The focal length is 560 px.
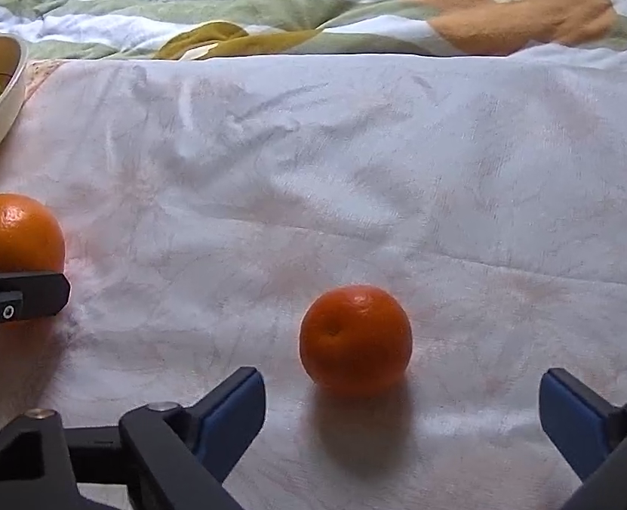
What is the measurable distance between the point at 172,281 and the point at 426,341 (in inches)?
4.18

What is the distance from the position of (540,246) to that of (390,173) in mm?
73

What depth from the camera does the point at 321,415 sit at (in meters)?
0.182

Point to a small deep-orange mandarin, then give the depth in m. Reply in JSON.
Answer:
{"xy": [355, 337], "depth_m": 0.166}

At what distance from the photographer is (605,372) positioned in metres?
0.166

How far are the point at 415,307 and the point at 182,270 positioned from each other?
97mm

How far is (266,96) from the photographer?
292 millimetres

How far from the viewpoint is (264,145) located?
267mm

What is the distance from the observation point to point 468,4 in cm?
64.9

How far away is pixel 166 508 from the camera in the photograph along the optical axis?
0.069m

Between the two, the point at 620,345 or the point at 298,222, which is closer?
the point at 620,345

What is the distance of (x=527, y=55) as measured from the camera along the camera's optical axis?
59.1 cm

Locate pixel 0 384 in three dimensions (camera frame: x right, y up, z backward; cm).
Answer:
(-13.8, -5.5, -21.3)

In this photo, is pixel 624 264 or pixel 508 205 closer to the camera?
pixel 624 264

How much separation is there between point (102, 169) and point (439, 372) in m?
0.201

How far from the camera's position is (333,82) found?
11.43 inches

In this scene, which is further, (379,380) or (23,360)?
(23,360)

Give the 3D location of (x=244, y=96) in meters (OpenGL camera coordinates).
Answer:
(-0.038, 0.085, -0.295)
